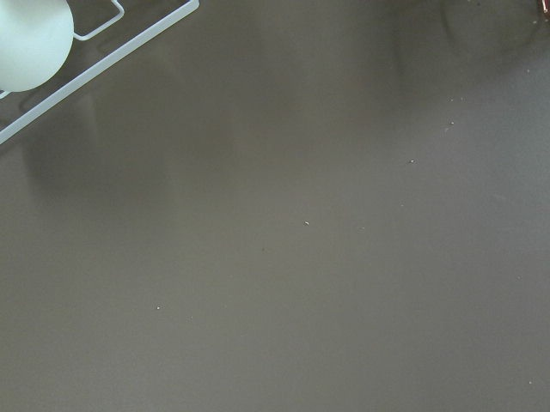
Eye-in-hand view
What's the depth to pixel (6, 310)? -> About 13.7 inches
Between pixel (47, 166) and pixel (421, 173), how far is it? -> About 12.5 inches
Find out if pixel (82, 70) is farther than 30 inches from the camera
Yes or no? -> No
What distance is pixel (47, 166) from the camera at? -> About 13.5 inches
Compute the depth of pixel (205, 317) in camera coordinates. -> About 13.6 inches
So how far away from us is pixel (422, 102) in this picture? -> About 13.2 inches
